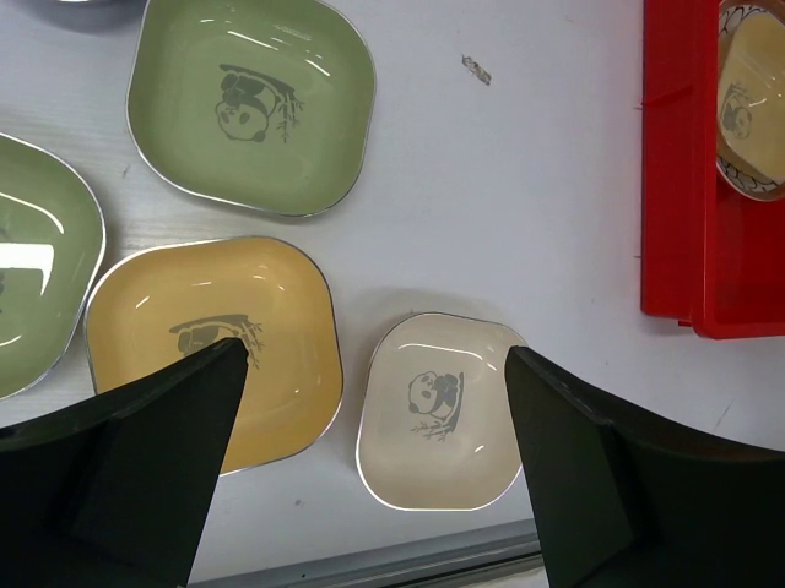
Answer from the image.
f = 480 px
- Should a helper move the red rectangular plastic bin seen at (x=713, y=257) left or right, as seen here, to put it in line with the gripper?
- Left.
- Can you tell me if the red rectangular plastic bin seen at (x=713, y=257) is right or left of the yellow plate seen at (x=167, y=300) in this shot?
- Right.
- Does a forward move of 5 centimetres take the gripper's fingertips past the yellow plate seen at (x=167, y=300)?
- No.
